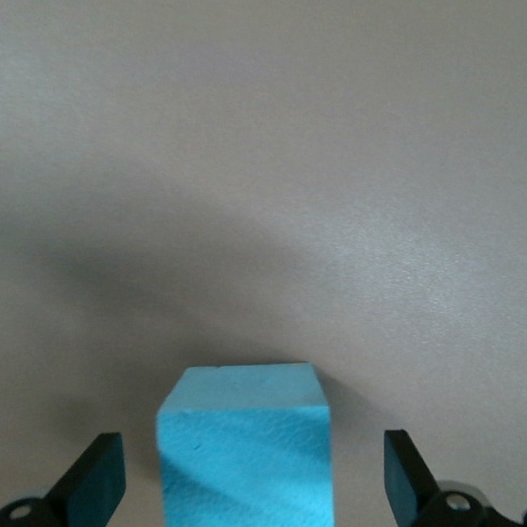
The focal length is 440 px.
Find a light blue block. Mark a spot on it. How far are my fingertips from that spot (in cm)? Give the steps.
Where the fingertips would meet: pixel (254, 437), depth ≈ 16.4 cm
Light blue block: pixel (244, 429), depth ≈ 14.5 cm
Ahead = object depth - fingertip depth = 14.5 - 16.4 = -1.9 cm
Right of the fingertips ≈ -0.2 cm
Down from the fingertips ≈ -0.9 cm
Straight-line distance = √(ahead² + right² + down²) = √((-1.9)² + (-0.2)² + (-0.9)²) = 2.1 cm
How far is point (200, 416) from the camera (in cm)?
14.5
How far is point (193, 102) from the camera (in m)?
0.198
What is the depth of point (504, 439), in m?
0.209
